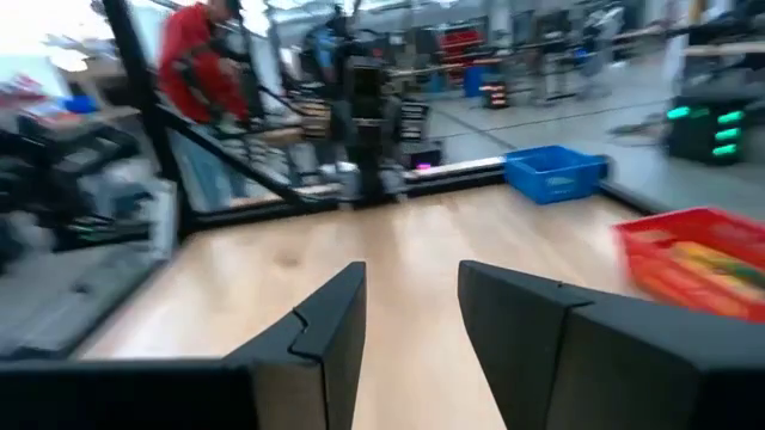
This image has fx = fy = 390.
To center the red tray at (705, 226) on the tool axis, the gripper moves 33.0 centimetres to the right and 9.9 centimetres down.
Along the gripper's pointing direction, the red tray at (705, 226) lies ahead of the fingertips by 28.0 centimetres.
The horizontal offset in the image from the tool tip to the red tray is 33.0 centimetres to the right.
